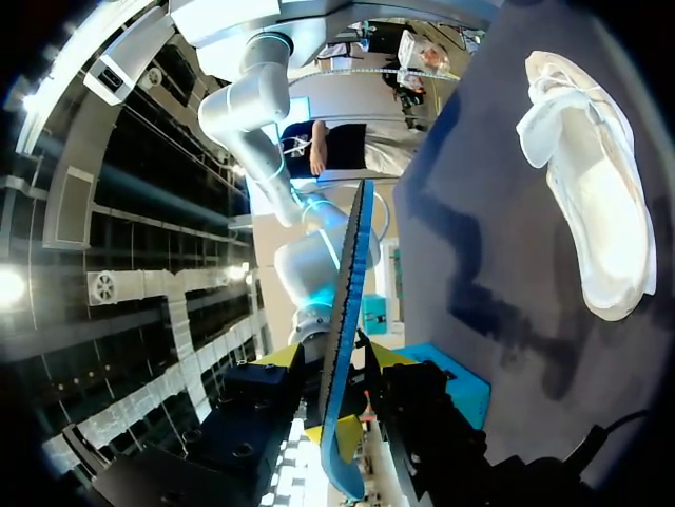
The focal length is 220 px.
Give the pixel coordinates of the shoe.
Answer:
[591,201]

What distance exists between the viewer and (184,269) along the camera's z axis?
3923 mm

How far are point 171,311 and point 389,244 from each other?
4.262 meters

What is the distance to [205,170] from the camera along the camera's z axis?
4.346 meters

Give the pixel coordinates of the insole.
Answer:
(354, 264)

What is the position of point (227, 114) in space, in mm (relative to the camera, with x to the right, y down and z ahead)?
(-205, -273, 321)

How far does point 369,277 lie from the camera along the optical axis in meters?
2.262

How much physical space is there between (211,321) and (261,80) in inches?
216.19

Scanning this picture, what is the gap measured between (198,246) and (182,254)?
0.517 m

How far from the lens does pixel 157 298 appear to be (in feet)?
10.453

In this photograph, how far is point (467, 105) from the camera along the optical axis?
319mm

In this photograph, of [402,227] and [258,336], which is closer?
[402,227]

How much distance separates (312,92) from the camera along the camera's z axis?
2127mm

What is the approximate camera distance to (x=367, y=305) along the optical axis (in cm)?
170.0

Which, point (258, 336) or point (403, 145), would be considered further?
point (258, 336)

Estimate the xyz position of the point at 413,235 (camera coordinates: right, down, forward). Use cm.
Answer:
(29.6, -8.9, 80.1)

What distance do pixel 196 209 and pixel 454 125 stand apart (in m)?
5.193

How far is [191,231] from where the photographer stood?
410.7cm

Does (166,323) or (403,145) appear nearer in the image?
(403,145)
